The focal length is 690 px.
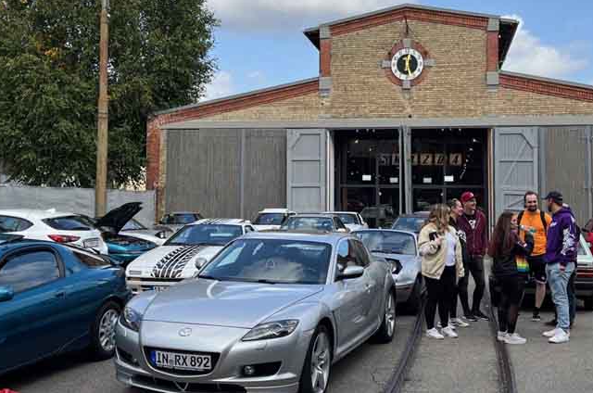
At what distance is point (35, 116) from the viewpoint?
2539 cm

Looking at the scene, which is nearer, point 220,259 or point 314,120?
point 220,259

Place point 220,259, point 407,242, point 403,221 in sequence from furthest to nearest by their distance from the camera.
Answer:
point 403,221
point 407,242
point 220,259

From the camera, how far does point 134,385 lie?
18.6ft

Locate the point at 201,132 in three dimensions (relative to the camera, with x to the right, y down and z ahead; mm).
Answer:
(-3648, -2488, 26636)

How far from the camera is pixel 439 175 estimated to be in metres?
26.7

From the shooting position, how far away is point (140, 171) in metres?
30.2

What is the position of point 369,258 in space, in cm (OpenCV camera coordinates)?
(88, 74, 831)

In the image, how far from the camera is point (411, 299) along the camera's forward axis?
10.4m

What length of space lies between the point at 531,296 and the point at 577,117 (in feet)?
48.9

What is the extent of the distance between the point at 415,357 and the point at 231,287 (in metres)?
2.39

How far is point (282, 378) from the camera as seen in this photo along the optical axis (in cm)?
543

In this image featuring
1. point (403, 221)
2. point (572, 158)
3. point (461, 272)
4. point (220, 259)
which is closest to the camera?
point (220, 259)

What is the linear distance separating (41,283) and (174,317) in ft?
5.54

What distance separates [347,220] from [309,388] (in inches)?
547

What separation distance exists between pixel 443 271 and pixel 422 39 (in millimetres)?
18620

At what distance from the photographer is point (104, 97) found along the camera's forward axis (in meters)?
16.4

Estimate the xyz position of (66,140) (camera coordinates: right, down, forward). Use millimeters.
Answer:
(-8573, -2102, 25987)

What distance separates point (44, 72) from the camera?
997 inches

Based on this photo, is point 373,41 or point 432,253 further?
point 373,41

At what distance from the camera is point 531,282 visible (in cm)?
1025

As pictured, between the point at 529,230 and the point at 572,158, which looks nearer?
the point at 529,230

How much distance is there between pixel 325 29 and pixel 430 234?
18919 millimetres
